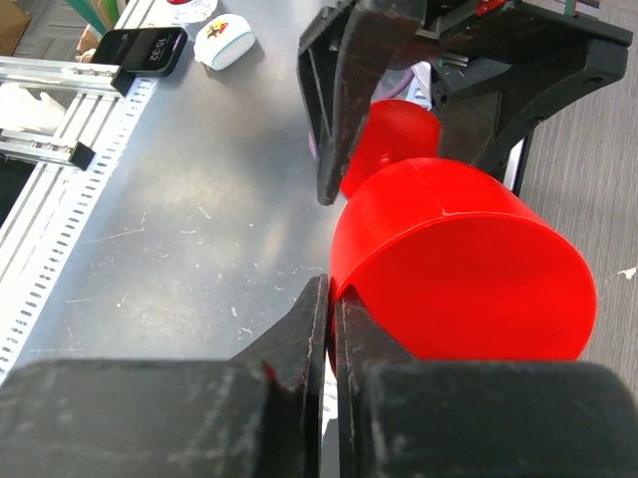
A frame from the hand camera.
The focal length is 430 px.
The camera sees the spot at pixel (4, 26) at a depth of 2.084 metres.
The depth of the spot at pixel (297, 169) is 0.474 metres.
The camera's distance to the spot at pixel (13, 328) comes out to 0.509 metres.
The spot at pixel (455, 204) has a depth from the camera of 0.118 metres.
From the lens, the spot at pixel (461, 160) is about 0.225 metres away.
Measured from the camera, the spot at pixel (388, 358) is 0.079 metres away.
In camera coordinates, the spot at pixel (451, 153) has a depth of 0.234 metres.
